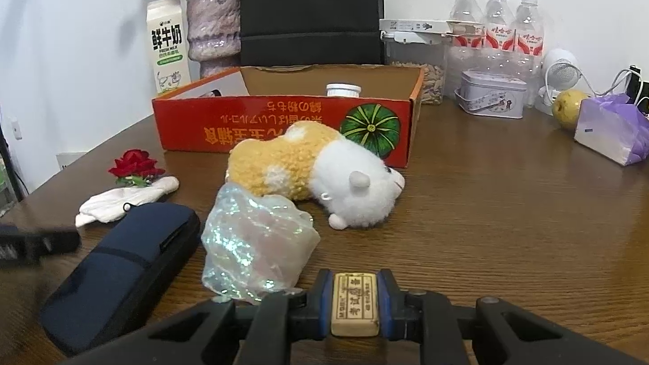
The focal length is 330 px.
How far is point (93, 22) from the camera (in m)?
0.634
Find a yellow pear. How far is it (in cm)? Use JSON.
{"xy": [566, 106], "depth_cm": 43.4}
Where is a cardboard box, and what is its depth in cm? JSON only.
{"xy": [225, 109], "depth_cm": 33.8}
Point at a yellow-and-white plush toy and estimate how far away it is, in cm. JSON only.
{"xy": [310, 161], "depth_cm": 25.1}
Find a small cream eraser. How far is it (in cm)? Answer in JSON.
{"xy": [355, 302], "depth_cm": 10.8}
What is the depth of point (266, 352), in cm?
6.4
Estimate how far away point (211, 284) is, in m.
0.157
